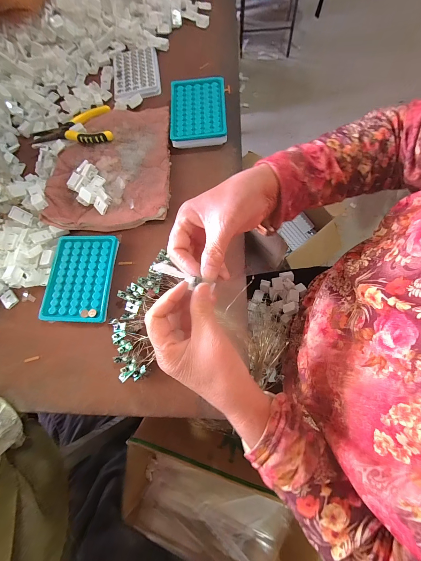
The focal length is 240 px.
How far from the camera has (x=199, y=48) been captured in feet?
1.69

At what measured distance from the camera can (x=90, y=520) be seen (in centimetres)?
57.4

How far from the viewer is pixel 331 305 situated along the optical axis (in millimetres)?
282

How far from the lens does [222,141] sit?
1.362ft

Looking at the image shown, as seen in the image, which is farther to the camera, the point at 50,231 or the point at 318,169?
the point at 50,231

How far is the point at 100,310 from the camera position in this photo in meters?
0.34

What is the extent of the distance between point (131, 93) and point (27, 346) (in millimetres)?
494

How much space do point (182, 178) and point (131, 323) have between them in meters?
0.26

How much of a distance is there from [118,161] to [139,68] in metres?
0.24

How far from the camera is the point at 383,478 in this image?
0.566ft

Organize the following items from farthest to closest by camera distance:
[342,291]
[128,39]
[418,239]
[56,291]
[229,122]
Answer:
[128,39] > [229,122] > [56,291] > [342,291] > [418,239]

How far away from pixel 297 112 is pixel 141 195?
1.34m

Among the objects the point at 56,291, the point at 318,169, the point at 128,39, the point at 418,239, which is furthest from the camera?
the point at 128,39

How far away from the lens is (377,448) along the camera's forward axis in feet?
0.62

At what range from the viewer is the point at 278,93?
1427 millimetres

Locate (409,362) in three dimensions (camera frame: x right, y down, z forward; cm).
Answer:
(14.3, 5.9, 17.3)

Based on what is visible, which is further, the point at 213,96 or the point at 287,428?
the point at 213,96

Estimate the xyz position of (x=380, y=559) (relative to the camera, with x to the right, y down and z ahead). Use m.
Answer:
(0.135, 0.220, 0.190)

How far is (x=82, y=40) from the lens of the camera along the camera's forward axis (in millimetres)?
506

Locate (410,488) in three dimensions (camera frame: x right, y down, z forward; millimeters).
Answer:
(129, 134, 155)

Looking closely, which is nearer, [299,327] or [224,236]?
[224,236]

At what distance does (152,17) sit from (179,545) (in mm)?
1202

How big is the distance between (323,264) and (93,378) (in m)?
1.09
